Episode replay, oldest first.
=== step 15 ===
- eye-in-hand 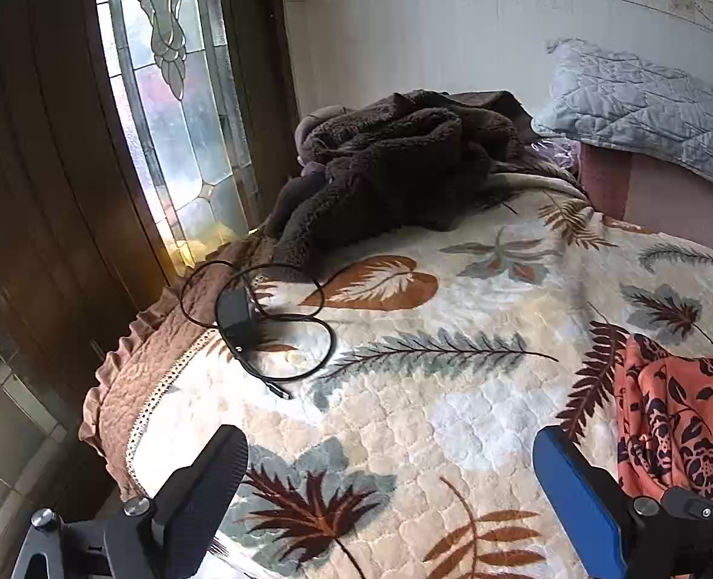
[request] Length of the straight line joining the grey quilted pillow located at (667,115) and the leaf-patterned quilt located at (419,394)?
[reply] Approx. 66.7 cm
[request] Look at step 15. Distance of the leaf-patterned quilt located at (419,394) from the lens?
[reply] Approx. 32.8 cm
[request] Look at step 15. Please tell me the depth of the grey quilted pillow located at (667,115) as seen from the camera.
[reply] Approx. 44.4 cm
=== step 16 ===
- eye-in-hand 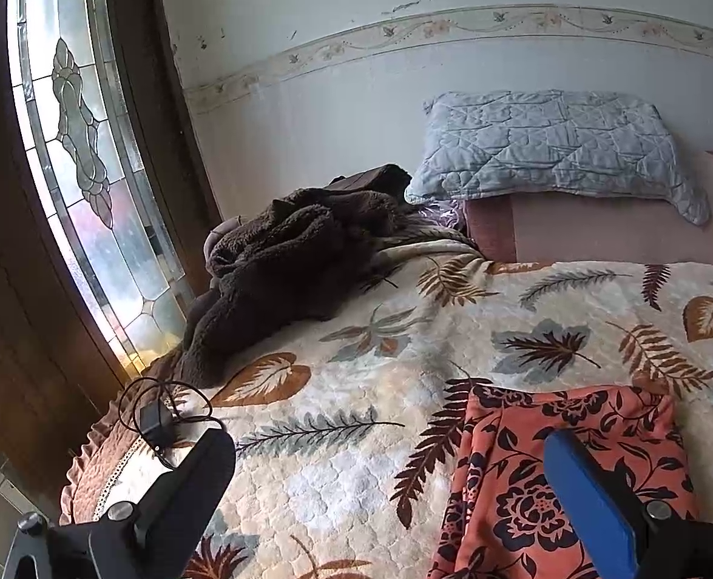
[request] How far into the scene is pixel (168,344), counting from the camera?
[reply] Approx. 104.6 cm
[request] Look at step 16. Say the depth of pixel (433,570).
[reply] Approx. 21.4 cm
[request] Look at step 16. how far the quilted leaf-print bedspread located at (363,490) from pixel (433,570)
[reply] Approx. 12.9 cm
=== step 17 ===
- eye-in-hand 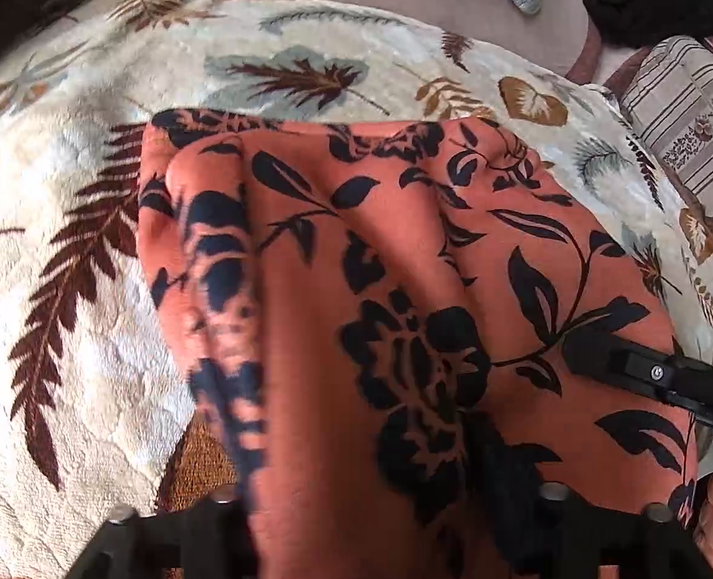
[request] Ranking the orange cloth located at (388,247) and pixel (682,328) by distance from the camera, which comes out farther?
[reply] Pixel (682,328)
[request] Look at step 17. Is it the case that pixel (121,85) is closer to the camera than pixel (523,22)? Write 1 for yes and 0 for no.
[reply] 1
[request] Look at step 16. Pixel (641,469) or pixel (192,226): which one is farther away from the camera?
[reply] Pixel (192,226)
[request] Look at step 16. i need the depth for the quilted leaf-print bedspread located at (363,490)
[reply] Approx. 33.3 cm
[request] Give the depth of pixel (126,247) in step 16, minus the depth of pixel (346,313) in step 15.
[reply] 48.5 cm
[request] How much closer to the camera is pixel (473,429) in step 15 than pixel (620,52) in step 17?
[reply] 28.1 cm
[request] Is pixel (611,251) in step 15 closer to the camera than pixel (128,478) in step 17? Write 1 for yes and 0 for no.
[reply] 0
